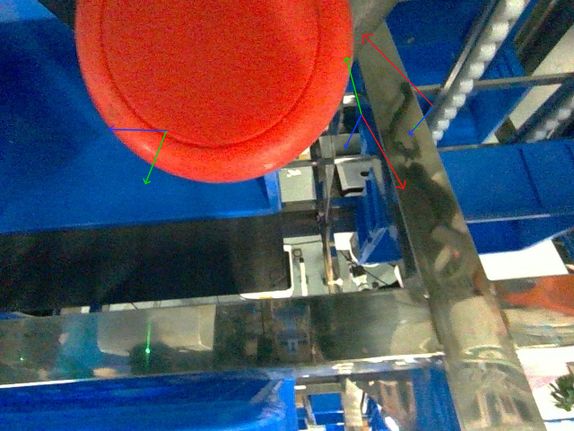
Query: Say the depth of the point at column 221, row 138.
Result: Depth: 7.1 cm.
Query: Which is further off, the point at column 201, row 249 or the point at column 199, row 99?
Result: The point at column 201, row 249 sits farther back.
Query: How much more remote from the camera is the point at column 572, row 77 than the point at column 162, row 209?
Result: The point at column 572, row 77 sits 10.7 cm further back.
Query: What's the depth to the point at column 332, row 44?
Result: Roughly 6.4 cm.
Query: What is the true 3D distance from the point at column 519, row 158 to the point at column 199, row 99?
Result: Roughly 85.5 cm.
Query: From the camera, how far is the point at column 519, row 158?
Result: Roughly 74.7 cm from the viewpoint.
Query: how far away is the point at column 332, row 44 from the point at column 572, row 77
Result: That's roughly 79.8 cm.
